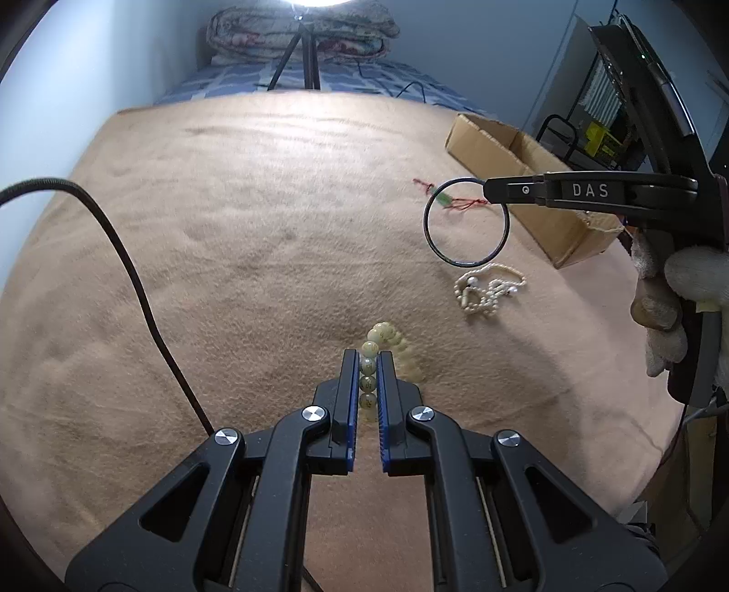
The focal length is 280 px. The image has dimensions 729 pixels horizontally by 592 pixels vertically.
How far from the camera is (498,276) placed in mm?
230

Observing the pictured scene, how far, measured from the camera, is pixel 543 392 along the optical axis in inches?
6.73

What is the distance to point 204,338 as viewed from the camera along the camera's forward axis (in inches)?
5.94

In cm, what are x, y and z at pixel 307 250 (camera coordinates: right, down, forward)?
(-4.3, -2.9, 20.7)

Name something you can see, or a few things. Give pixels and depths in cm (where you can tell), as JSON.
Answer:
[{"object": "dark bangle", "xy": [465, 223]}, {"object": "tan blanket", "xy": [255, 255], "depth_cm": 19.5}, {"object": "pale green bead bracelet", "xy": [378, 339]}]

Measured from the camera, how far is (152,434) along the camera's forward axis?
0.358ft

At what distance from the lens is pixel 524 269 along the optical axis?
9.71 inches

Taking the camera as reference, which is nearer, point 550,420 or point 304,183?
point 550,420

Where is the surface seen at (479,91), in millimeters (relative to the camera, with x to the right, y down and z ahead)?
(792, -1366, 1476)

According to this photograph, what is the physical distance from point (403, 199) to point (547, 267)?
0.173 meters

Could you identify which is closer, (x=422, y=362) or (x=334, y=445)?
(x=334, y=445)

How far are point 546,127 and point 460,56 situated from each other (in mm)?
800

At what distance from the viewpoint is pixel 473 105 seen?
759 millimetres

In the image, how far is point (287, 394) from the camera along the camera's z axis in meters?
0.144

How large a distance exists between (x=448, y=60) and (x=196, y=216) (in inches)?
72.73

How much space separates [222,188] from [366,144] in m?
0.194

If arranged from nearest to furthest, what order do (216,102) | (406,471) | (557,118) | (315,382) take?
(406,471) < (315,382) < (216,102) < (557,118)

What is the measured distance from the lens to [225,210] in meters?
0.217
